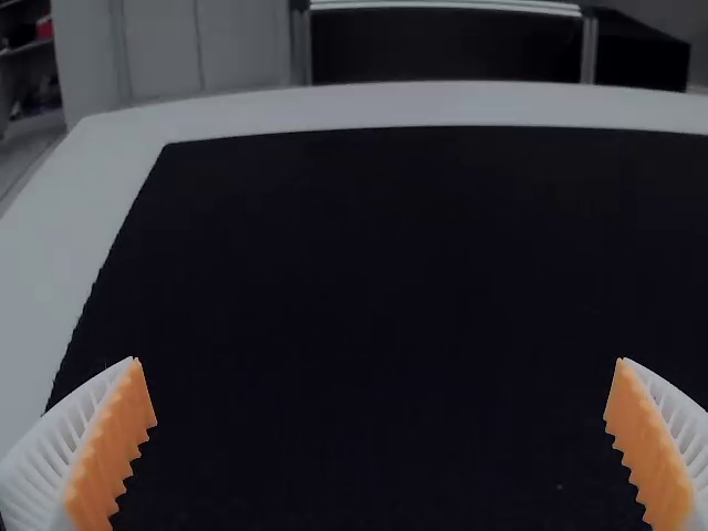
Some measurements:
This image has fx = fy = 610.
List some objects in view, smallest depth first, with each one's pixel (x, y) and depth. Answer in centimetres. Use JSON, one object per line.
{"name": "black mat", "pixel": [403, 329], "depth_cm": 42.6}
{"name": "red object", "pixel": [44, 25], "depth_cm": 285.7}
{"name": "white cabinet", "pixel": [113, 54], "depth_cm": 297.3}
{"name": "metal shelf", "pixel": [48, 120], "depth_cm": 325.7}

